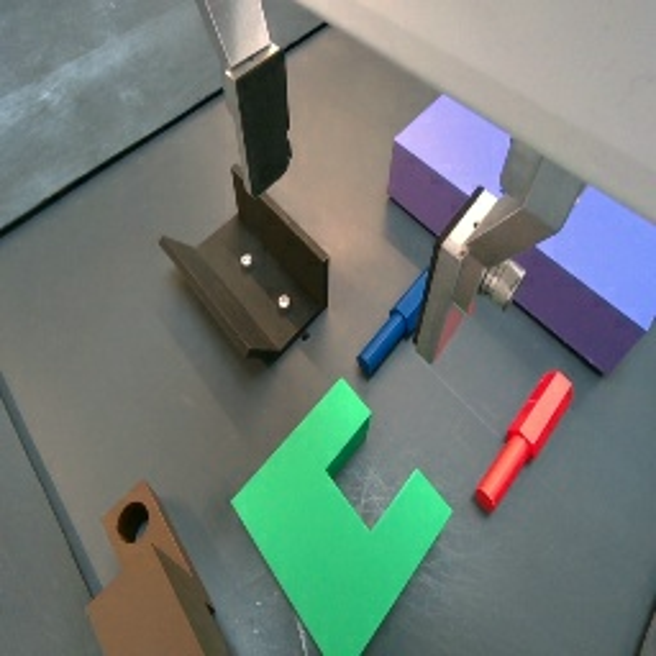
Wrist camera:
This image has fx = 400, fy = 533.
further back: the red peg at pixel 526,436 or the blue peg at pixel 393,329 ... the blue peg
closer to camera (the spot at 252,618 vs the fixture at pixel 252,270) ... the spot at 252,618
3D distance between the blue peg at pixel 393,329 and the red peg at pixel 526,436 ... 11cm
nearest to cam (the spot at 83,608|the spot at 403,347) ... the spot at 83,608
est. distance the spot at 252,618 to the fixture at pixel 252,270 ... 21cm
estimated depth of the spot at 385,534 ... 24cm
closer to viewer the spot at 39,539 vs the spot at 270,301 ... the spot at 39,539
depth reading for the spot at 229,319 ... 31cm
